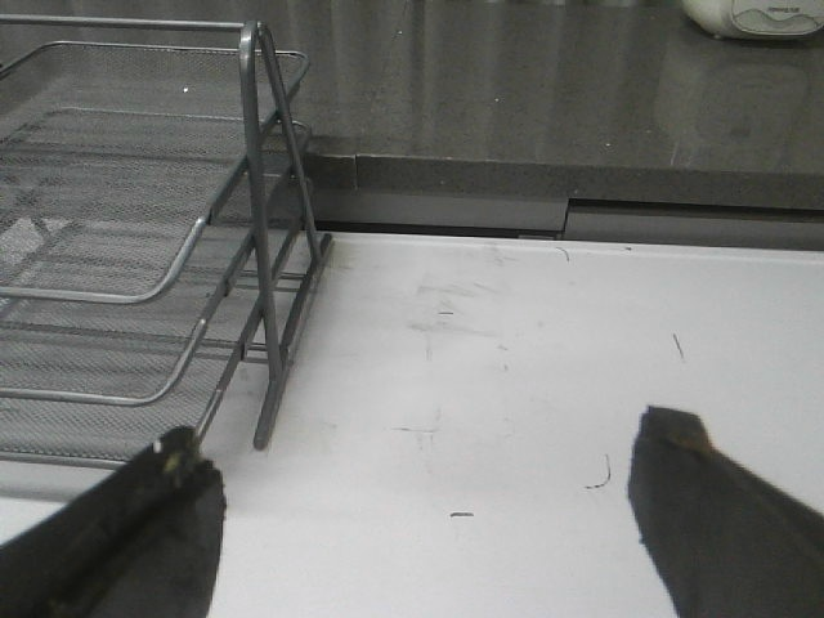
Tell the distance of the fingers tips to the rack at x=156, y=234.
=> Looks like 0.342 metres.
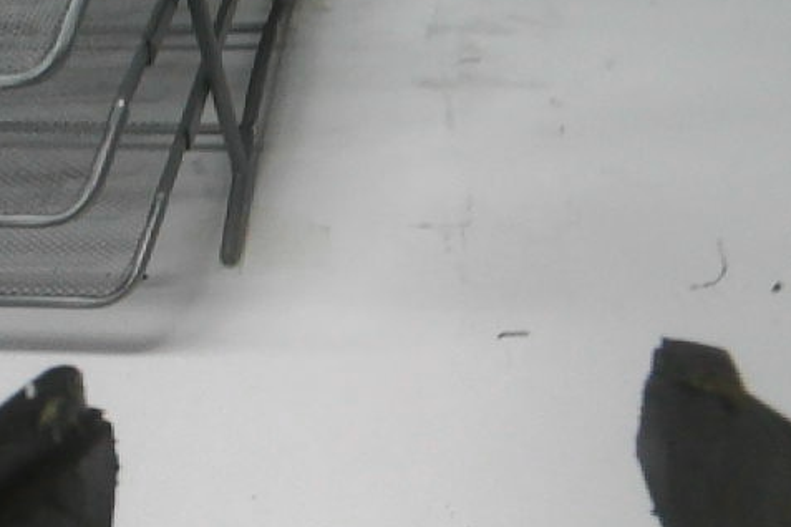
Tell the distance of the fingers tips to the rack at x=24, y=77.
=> Looks like 0.253 metres.
